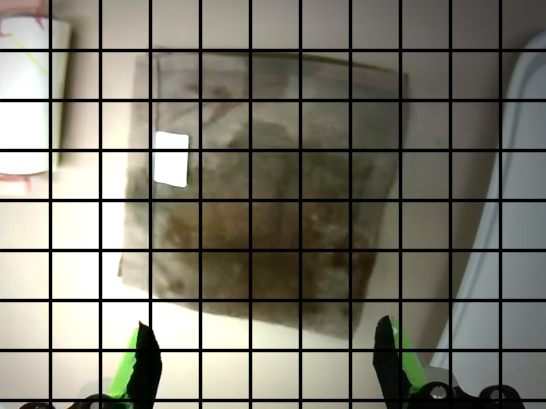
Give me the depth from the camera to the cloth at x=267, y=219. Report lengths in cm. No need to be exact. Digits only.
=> 24
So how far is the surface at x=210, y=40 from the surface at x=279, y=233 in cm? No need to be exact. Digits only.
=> 13
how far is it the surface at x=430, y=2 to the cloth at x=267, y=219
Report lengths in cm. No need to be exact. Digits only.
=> 16
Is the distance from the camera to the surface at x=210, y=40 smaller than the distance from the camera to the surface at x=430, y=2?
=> no
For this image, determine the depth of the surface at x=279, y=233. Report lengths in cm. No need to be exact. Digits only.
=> 24
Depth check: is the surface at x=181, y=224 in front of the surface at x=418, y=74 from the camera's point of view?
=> no
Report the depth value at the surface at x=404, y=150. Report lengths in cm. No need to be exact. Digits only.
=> 22
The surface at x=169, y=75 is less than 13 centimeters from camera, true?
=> no
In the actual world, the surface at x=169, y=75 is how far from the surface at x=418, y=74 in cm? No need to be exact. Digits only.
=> 14
